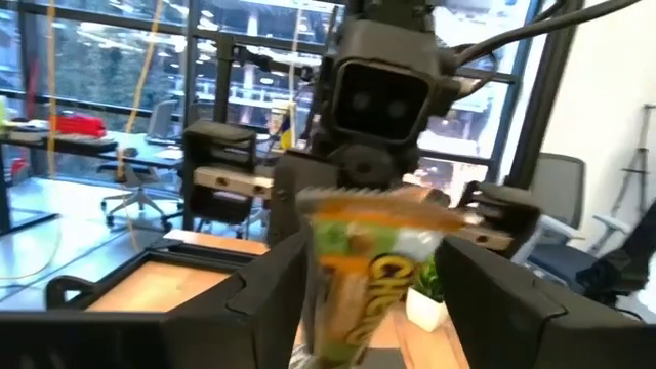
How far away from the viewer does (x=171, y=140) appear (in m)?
2.548

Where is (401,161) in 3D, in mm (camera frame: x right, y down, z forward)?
(39, -15, 185)

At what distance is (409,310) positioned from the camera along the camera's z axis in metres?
0.645

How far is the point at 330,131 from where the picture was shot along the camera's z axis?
17.5 centimetres

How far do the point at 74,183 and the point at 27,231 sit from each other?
0.992 metres

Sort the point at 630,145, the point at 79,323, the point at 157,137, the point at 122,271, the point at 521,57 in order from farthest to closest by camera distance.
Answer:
1. the point at 521,57
2. the point at 630,145
3. the point at 157,137
4. the point at 122,271
5. the point at 79,323

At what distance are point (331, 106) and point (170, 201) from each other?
3559 mm

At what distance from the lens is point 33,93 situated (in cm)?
329.3

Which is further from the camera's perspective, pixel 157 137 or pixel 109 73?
pixel 109 73

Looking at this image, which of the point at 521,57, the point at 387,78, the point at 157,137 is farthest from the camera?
the point at 521,57

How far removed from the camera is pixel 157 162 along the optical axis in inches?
73.88

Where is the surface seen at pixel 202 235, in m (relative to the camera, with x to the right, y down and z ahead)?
(-0.333, 0.123, 0.858)

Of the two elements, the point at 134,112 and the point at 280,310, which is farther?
the point at 134,112

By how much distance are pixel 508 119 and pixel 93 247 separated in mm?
4184

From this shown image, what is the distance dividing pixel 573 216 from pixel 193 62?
3465mm

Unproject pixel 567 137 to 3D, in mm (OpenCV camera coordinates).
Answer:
(2183, -463, 3035)

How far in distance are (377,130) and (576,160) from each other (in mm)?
2712

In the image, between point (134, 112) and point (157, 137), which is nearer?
point (157, 137)

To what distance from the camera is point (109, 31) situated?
3.205 metres

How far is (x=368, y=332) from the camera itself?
97mm

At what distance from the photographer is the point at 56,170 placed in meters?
3.329

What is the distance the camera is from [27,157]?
327.0cm

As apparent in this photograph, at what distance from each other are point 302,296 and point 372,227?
3.3cm
